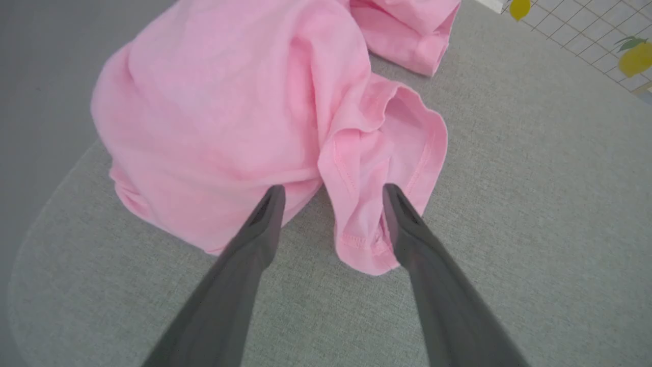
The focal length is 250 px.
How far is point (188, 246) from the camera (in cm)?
16.0
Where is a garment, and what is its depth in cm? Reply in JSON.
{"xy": [243, 105], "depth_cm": 13.9}
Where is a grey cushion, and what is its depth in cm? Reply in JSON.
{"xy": [537, 215], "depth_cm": 18.4}
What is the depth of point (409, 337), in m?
0.153
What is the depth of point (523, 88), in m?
0.230
